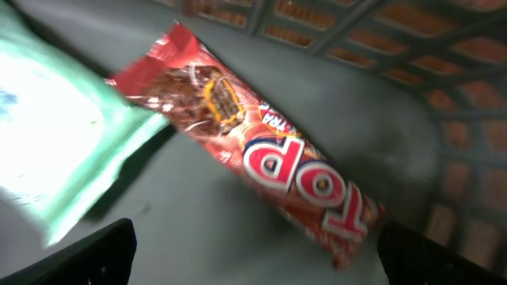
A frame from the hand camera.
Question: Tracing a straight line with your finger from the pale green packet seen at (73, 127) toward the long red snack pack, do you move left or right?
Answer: right

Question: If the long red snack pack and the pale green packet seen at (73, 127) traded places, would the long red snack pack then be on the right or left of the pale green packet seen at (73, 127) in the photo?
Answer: left

